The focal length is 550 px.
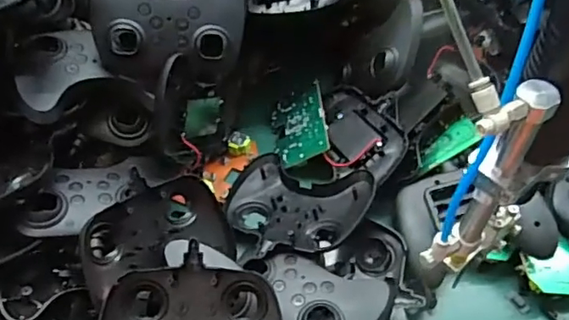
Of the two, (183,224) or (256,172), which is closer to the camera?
(183,224)

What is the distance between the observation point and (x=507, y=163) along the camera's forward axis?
0.249m

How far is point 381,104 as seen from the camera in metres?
0.508

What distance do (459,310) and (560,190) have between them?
0.465 feet

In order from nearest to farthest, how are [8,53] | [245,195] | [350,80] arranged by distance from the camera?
[8,53] < [245,195] < [350,80]

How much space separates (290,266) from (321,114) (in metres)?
0.159

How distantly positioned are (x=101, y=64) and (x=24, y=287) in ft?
0.594

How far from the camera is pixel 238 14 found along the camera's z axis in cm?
44.7

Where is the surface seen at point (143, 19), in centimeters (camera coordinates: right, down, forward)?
(-10.9, -11.0, 43.2)

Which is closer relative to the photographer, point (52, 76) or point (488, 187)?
point (488, 187)

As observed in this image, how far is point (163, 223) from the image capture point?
0.428 metres

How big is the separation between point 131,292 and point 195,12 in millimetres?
219

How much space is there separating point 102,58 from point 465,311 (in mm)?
350

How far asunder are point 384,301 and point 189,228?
0.161m

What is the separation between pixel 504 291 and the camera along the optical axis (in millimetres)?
447

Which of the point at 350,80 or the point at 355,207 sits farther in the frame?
the point at 350,80

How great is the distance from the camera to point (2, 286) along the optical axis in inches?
15.36

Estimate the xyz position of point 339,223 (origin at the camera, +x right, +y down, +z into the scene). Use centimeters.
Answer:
(4.5, 5.1, 44.9)

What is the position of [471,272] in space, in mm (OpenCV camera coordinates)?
(155, 93, 460)

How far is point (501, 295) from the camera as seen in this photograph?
44.5 centimetres

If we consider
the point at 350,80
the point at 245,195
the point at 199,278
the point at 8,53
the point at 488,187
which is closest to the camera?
the point at 488,187

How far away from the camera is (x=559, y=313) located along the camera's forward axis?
43.8cm

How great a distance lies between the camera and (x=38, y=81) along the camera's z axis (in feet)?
1.421
